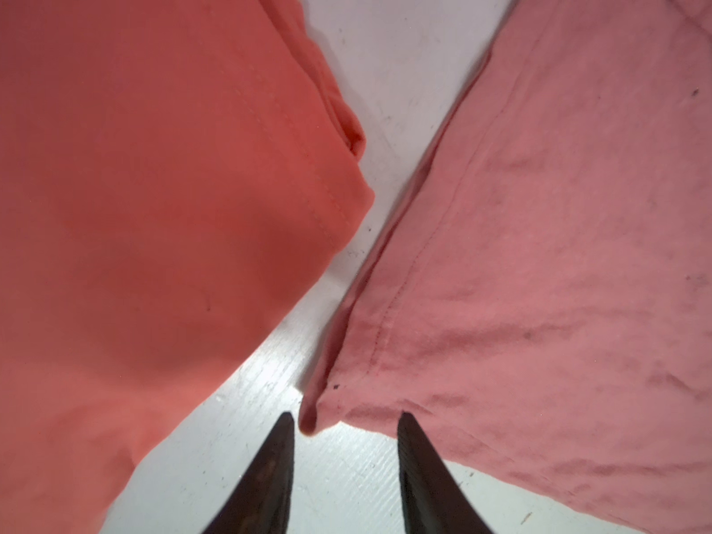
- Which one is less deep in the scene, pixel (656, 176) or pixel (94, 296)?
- Pixel (94, 296).
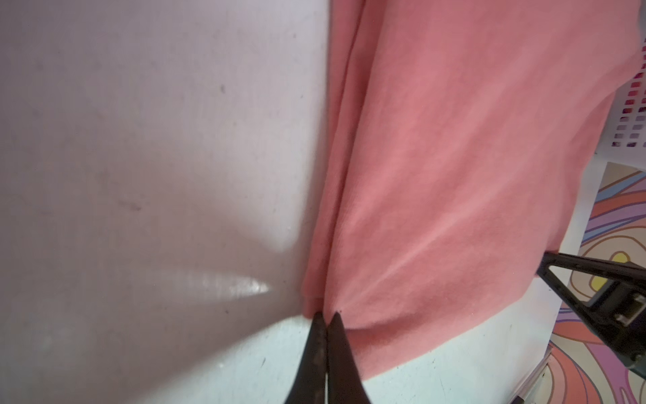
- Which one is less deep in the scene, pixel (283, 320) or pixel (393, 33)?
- Pixel (393, 33).
